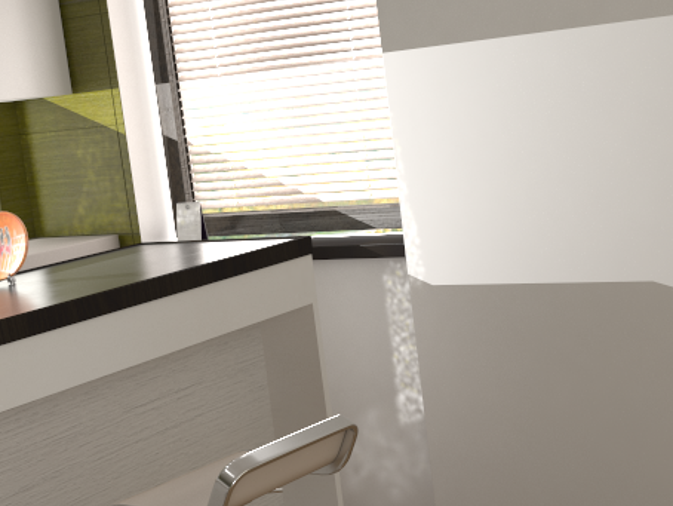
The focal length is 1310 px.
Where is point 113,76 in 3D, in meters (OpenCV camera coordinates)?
(-0.83, -0.66, 5.04)

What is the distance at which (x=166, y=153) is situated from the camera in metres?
5.16

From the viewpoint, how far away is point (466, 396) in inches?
168

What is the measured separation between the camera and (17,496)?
3239mm

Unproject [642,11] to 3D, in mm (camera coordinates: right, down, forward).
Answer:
(874, -693, 3690)

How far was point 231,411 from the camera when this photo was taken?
3.88 m

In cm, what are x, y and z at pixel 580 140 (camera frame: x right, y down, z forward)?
(73, -34, 387)

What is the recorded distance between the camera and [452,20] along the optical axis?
13.3ft

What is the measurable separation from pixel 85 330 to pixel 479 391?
59.9 inches

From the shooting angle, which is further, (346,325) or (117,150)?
(117,150)

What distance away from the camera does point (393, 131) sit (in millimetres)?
4244

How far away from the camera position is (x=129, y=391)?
3.55 m

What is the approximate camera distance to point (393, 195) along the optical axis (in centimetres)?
465

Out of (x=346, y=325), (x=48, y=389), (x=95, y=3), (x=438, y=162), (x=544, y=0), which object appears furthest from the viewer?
(x=95, y=3)

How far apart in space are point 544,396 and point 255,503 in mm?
945

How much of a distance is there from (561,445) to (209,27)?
2.07 meters

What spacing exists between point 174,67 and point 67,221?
75cm

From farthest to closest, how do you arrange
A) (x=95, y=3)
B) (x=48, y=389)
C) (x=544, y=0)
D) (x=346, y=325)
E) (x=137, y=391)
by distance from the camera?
1. (x=95, y=3)
2. (x=346, y=325)
3. (x=544, y=0)
4. (x=137, y=391)
5. (x=48, y=389)

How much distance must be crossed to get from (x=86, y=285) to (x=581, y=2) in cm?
162

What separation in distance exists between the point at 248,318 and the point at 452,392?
3.10ft

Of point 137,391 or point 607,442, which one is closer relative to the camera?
point 137,391

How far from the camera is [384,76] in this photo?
4.58 m

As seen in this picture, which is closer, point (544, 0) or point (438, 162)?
point (544, 0)
